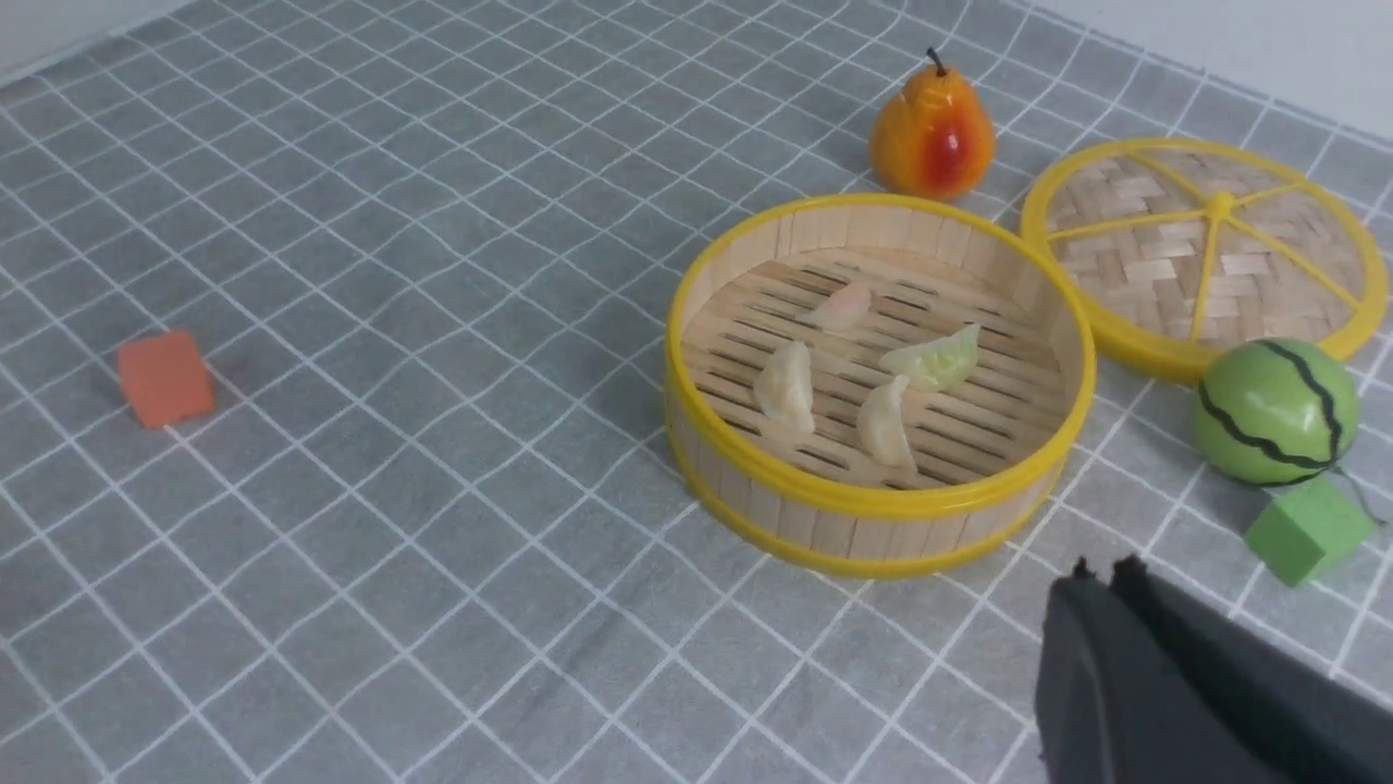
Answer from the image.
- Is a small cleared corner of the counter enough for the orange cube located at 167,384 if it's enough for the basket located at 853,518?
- Yes.
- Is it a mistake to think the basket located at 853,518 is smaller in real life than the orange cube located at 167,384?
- Yes.
